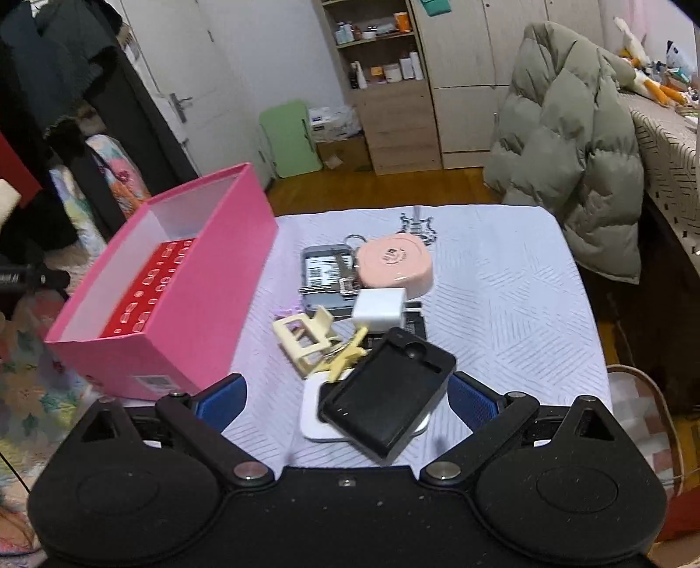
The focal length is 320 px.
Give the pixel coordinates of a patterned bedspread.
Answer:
(670,144)

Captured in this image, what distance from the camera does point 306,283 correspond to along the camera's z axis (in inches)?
12.88

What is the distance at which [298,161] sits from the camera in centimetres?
235.1

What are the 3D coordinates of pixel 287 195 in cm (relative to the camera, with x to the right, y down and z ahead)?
(-40.7, -77.6, 220.7)

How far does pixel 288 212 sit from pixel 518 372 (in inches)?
78.11

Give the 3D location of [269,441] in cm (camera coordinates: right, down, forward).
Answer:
(-6.0, 10.9, 23.8)

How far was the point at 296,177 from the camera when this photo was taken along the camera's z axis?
94.16 inches

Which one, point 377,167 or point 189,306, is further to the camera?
point 377,167

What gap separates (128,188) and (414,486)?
117.2cm

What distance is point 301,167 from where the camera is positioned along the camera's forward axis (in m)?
2.39

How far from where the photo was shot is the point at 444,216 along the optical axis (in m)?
0.38

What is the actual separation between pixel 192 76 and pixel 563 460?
2.23 metres

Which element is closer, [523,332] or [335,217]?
[523,332]

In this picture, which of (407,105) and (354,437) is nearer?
(354,437)

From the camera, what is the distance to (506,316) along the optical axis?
259 mm

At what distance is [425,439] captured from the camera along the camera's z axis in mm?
211

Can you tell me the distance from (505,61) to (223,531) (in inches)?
80.26

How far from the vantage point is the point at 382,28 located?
137.2 centimetres
